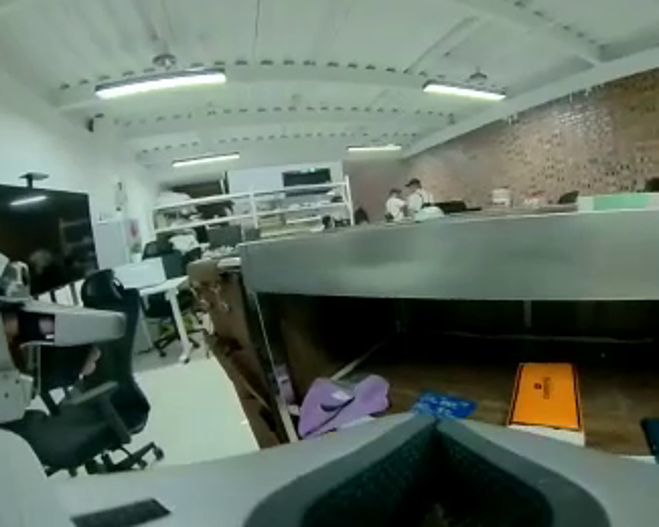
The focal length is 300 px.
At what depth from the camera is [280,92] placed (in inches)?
149.33

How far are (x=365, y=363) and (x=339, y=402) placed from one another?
0.18 m

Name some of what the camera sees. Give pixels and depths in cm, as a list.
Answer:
- orange box [546, 398]: 28.6 cm

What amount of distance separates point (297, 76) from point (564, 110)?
10.451 ft

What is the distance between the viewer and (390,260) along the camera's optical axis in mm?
331

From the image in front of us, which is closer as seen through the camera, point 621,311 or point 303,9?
point 621,311

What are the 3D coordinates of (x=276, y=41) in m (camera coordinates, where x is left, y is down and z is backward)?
(0.633, -2.067, -2.688)

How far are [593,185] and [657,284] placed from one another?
12.031 feet

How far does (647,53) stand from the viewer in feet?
5.34

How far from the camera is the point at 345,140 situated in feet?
15.79

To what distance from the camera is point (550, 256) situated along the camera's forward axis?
0.21 m

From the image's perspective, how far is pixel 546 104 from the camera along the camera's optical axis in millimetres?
2944

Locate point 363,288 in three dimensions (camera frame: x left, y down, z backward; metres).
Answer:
(-0.039, 0.030, -0.365)

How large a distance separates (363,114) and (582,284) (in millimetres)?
4812

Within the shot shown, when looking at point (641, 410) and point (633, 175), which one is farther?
point (633, 175)

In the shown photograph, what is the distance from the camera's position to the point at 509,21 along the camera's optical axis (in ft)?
6.22

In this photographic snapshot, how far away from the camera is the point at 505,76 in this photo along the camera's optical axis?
3.19 m

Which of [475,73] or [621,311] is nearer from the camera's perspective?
[621,311]
